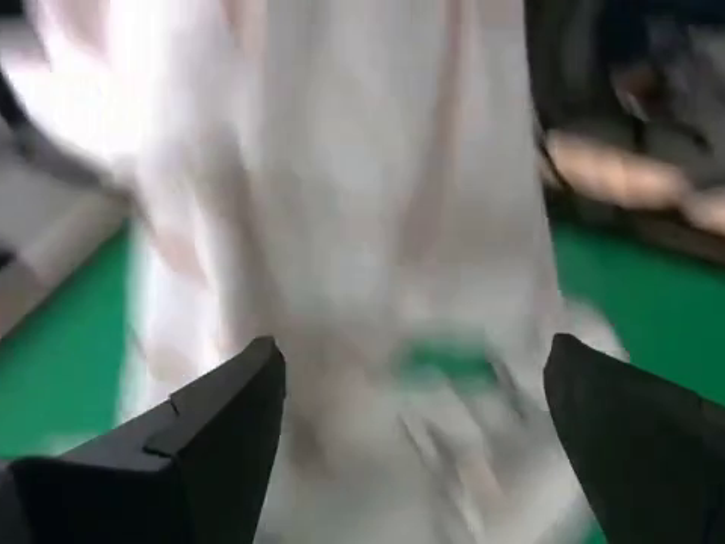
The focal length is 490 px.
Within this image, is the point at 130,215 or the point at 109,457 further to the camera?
the point at 130,215

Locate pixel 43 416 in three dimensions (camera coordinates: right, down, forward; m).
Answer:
(-0.253, 0.114, 0.386)

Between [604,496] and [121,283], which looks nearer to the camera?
[604,496]

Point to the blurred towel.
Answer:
(364, 227)

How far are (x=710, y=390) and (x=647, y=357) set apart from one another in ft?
0.21

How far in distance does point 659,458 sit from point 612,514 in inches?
0.71

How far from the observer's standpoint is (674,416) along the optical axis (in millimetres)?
67

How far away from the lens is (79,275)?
0.47 m

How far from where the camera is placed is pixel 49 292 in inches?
17.97

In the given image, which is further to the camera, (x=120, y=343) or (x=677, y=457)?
(x=120, y=343)

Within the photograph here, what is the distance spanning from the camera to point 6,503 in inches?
1.42

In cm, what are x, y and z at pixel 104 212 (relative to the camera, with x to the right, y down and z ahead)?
(-27.7, -6.4, 52.6)

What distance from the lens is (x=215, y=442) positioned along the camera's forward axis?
6.8cm

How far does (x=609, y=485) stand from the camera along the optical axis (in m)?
0.08

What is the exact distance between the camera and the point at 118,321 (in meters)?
0.45

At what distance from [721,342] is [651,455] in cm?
55.0

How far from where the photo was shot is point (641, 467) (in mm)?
72
